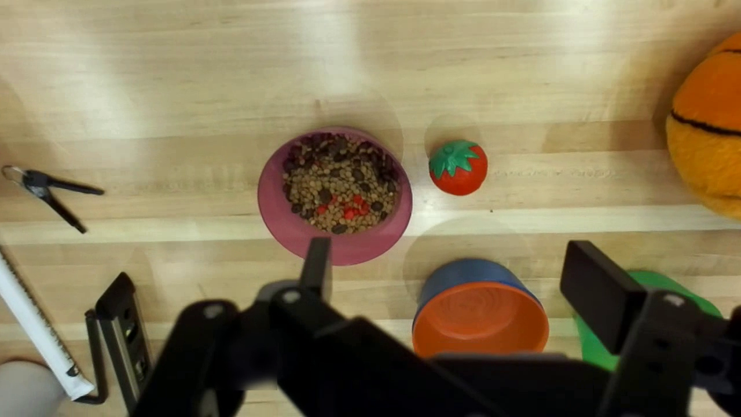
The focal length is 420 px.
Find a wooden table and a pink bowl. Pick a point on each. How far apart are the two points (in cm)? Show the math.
Wooden table: at (174, 105), depth ≈ 34.2 cm
Pink bowl: at (355, 247), depth ≈ 36.5 cm
Difference in the image plane ≈ 18.6 cm
Depth difference = 36.5 - 34.2 = 2.3 cm
Total distance = sqrt(difference in the image plane^2 + depth difference^2) = sqrt(18.6^2 + 2.3^2) = 18.7 cm
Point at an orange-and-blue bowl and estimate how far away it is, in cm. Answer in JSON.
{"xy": [480, 315], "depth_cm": 42.5}
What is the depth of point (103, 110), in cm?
34.6
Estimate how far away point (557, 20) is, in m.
0.30
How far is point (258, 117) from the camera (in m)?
0.34
